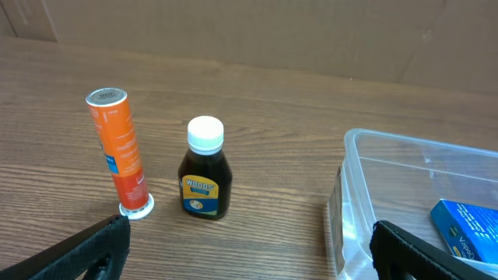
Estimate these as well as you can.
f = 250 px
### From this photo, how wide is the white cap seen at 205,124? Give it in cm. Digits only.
2.8

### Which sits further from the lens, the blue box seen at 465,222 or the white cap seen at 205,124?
blue box

